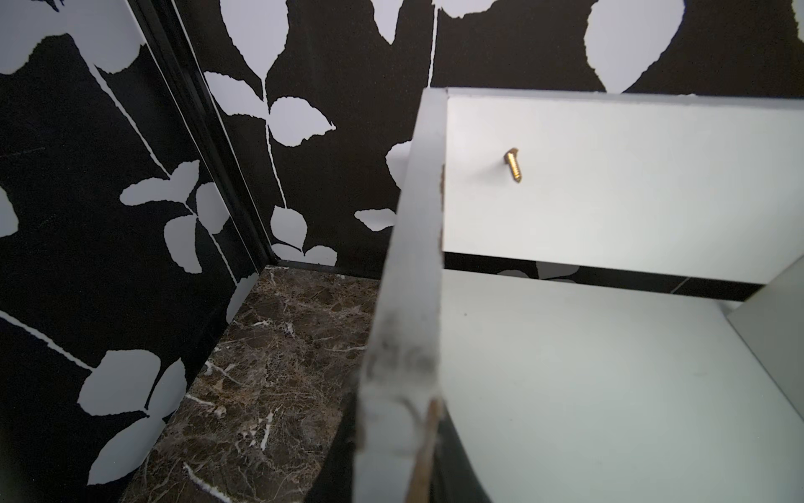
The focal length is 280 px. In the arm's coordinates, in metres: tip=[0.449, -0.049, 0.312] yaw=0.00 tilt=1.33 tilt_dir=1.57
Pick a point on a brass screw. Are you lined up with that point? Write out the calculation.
Brass screw: pixel (509, 158)
Where the gripper would land if it went straight down: (395, 403)
Gap right in the image ≈ 0.050 m
Gap up in the image ≈ 0.076 m
Image right, in the arm's axes = (cos(yaw), sin(yaw)) = (cos(0.00), sin(0.00)) = (1.000, 0.000)
Image up, in the arm's axes = (-sin(yaw), cos(yaw)) = (0.000, 1.000)
Move = gap right * image right + gap up * image up = 0.050 * (1.000, 0.000) + 0.076 * (0.000, 1.000) = (0.050, 0.076) m
Goal = tip + move = (0.449, -0.049) + (0.050, 0.076) = (0.499, 0.027) m
Length of the move = sqrt(0.050^2 + 0.076^2) = 0.091 m
Lined up (within 0.02 m)? 0.091 >= 0.02, so no
